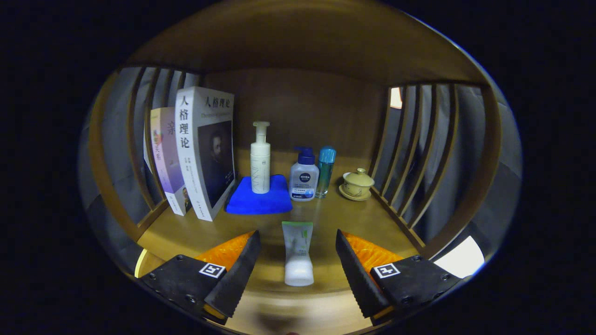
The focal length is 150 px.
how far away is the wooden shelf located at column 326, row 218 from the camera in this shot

298 mm.

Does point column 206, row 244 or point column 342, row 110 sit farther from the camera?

Point column 342, row 110.

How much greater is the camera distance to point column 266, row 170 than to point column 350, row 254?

233 mm.

